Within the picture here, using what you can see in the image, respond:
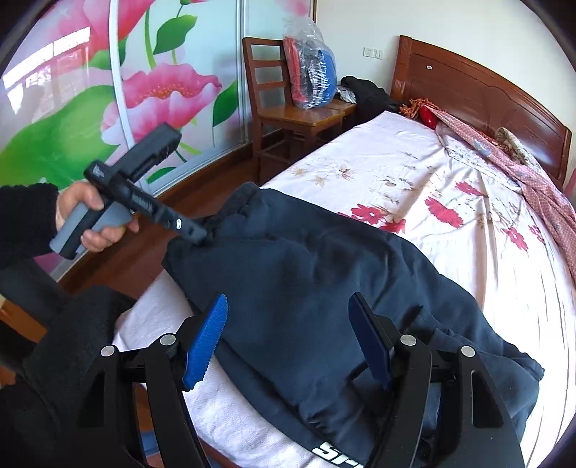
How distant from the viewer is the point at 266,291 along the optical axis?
203mm

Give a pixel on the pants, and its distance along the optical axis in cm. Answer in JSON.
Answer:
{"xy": [324, 288], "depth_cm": 21.2}

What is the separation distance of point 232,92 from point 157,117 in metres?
0.545

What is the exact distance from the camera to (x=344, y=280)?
0.723 feet

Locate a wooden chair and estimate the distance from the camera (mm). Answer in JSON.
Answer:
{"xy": [288, 107], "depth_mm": 1083}

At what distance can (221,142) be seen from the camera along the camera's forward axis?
1292 millimetres

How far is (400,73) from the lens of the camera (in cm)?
116.8

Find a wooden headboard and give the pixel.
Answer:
(478, 90)

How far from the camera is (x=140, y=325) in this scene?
0.220 m

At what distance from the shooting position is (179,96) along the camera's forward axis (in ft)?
2.861

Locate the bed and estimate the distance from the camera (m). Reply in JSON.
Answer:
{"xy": [413, 187], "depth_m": 0.449}

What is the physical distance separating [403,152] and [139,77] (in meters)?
1.133

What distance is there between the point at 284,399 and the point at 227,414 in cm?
7.0

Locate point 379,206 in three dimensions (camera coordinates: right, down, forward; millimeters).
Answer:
(170, -63, 386)

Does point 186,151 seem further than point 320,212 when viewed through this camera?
Yes

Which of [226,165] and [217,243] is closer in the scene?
[217,243]

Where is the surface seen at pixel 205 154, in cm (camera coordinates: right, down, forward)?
(-51.2, -53.2, 123.3)

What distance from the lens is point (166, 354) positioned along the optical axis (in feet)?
0.206

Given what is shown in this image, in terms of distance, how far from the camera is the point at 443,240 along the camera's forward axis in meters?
0.332

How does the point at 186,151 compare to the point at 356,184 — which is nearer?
the point at 356,184

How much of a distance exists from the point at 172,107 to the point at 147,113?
0.156 m
